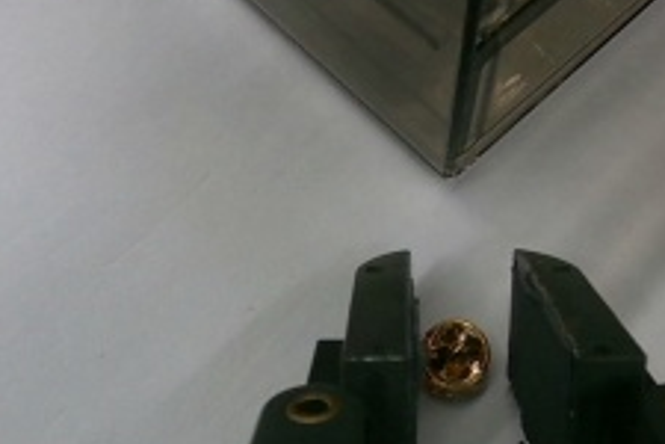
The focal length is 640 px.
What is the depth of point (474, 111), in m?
0.105
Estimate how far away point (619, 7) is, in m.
0.125
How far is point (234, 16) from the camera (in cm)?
13.6
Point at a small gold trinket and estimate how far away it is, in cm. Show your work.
Location: (456, 344)
Edge pixels: (456, 321), (456, 398)
Apparent size = 398 - 321 = 77 px
Physical size ≈ 1.3 cm
Distance = focal length × physical size / apparent size = 640 × 1.3 / 77 = 10.8 cm
